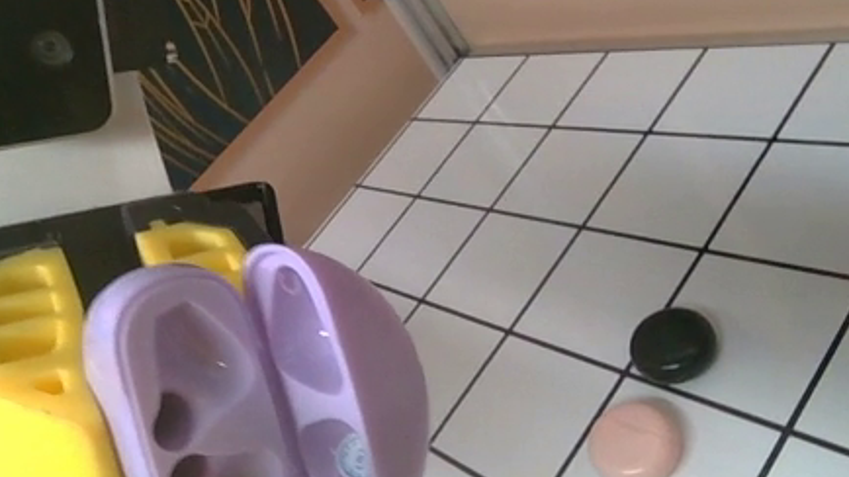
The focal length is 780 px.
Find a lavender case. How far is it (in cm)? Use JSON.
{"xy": [278, 393], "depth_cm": 11.5}
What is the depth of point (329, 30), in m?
0.858
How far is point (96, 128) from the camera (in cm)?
17.9
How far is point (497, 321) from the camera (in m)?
0.566
